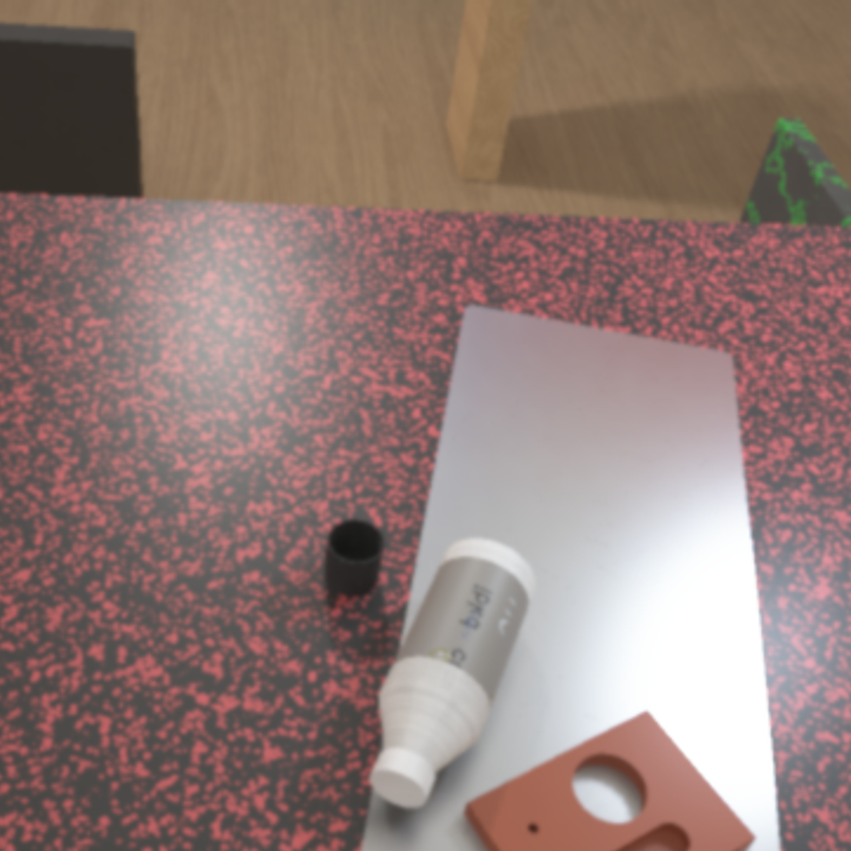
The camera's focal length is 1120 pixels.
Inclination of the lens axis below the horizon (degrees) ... 43
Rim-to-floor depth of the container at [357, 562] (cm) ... 3.0
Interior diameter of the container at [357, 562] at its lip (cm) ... 3.3
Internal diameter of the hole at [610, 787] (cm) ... 4.0
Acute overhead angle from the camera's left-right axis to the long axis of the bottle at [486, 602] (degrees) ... 70
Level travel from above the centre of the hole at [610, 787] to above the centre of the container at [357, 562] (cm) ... 19.7
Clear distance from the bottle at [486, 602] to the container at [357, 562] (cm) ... 3.4
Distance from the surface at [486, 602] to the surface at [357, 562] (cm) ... 8.5
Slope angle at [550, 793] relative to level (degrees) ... 0
